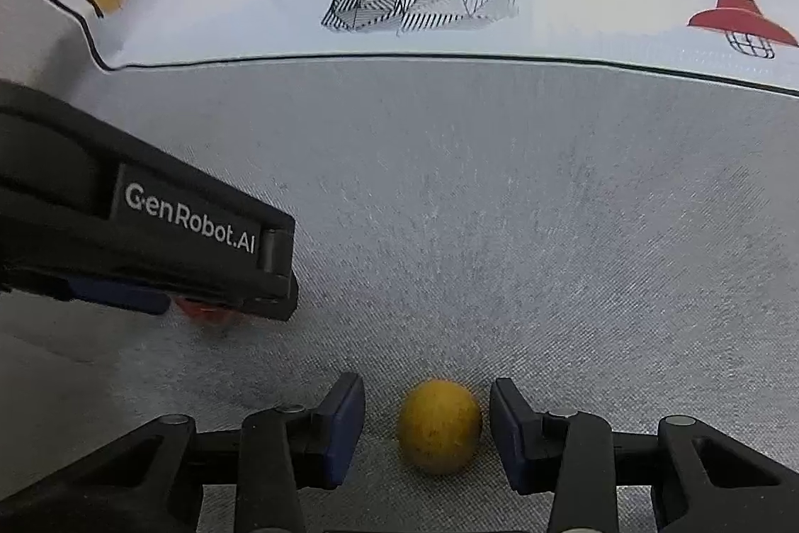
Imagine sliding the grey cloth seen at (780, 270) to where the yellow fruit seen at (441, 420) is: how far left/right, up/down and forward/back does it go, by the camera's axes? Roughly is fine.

Left 14 cm, then down 4 cm, then back 3 cm.

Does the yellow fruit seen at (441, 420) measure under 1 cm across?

No.

